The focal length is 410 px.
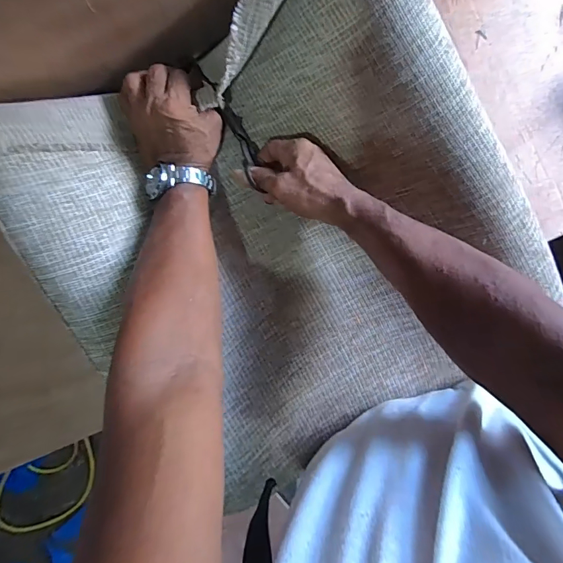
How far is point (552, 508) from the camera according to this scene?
0.832 ft

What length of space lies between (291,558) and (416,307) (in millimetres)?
210

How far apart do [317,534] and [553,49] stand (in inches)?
26.17

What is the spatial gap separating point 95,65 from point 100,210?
151mm

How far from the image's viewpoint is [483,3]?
20.32 inches

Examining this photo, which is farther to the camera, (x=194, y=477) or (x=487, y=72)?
(x=487, y=72)

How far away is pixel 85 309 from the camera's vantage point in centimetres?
39.4

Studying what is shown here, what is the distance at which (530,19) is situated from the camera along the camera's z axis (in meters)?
0.528

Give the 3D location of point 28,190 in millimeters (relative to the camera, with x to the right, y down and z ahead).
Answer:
(-235, -88, 367)

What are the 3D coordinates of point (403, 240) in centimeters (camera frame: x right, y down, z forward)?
(10.8, -4.0, 36.0)

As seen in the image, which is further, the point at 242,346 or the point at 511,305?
the point at 242,346

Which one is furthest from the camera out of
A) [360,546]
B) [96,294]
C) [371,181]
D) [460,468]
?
[371,181]

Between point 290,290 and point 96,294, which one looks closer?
point 96,294

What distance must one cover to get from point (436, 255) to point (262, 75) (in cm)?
26.4

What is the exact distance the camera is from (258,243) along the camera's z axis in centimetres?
46.4

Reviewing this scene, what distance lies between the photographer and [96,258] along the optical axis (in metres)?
0.393

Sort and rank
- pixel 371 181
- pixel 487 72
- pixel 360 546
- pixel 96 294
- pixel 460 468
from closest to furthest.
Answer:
1. pixel 360 546
2. pixel 460 468
3. pixel 96 294
4. pixel 371 181
5. pixel 487 72

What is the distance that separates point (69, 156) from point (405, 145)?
1.117 ft

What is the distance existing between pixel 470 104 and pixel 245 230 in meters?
0.269

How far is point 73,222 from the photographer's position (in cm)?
38.6

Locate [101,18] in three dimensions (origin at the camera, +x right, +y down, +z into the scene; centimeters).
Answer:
(-16.2, -23.7, 32.6)

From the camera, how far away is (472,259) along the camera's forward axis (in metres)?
0.346

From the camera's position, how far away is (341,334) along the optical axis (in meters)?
0.489
